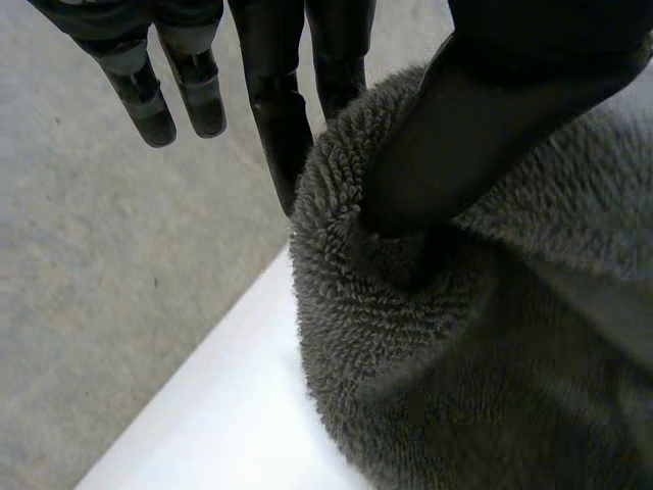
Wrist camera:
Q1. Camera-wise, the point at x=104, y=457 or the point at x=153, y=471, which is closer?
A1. point at x=153, y=471

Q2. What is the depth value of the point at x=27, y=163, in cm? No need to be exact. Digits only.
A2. 47

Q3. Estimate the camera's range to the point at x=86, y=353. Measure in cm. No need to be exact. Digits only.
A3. 50

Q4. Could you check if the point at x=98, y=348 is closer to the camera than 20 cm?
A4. No.

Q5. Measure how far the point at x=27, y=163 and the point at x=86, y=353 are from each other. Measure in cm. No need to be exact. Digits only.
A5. 24

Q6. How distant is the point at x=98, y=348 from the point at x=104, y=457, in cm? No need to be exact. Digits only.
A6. 14

